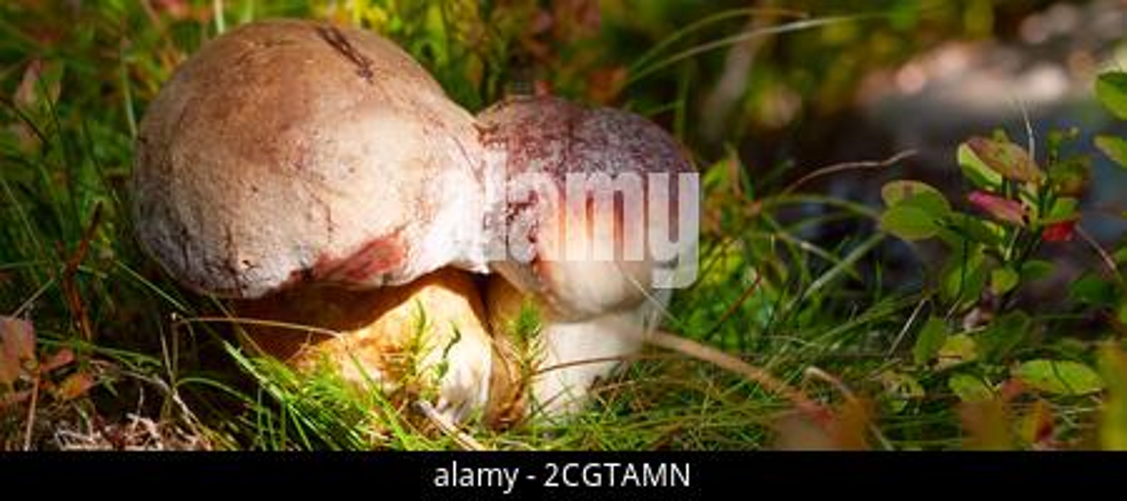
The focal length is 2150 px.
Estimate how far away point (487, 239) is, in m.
0.63
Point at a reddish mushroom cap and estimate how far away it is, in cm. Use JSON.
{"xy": [567, 156], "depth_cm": 63.6}
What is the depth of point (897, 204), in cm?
64.0
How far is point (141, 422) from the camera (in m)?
0.68
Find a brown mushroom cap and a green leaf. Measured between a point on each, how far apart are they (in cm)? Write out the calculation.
Brown mushroom cap: at (306, 164), depth ≈ 59.6 cm
Green leaf: at (1060, 377), depth ≈ 62.5 cm
Offset across the image ≈ 22.4 cm
Depth offset = 62.5 - 59.6 = 2.9 cm
Straight-line distance = √(offset across the image² + depth offset²) = √(22.4² + 2.9²) = 22.6 cm
